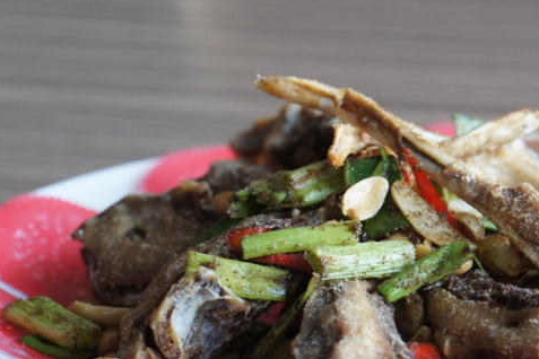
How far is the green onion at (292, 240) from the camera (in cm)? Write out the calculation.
Endpoints: (241, 247), (359, 230)
Real size ≈ 3.3 cm
Size in the image = √((359 − 241)² + (247 − 230)²) = 119 px
Focal length ≈ 3420 px
Distance from the camera = focal length × real size / size in the image = 3420 × 3.3 / 119 = 94.8 cm
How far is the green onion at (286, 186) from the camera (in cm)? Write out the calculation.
Endpoints: (229, 205), (344, 177)
Real size ≈ 3.4 cm
Size in the image = √((344 − 229)² + (205 − 177)²) = 118 px
Distance from the camera = focal length × real size / size in the image = 3420 × 3.4 / 118 = 98.5 cm
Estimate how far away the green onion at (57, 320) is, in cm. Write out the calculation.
Endpoints: (11, 301), (96, 347)
Real size ≈ 2.6 cm
Size in the image = √((96 − 11)² + (347 − 301)²) = 97 px
Distance from the camera = focal length × real size / size in the image = 3420 × 2.6 / 97 = 91.7 cm
